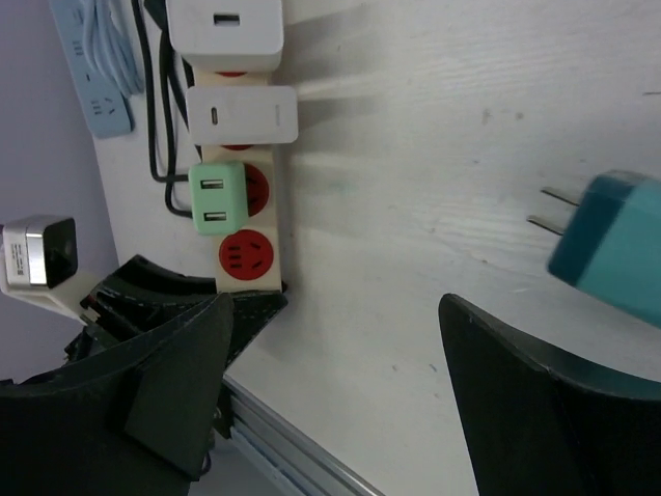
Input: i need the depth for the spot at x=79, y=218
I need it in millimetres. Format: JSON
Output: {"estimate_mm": 667}
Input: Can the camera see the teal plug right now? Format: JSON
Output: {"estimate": true}
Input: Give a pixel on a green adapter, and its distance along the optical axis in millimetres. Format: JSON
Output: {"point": [218, 196], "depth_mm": 222}
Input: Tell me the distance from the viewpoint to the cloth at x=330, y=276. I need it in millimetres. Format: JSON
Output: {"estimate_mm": null}
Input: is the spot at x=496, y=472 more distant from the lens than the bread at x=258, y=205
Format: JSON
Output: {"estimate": null}
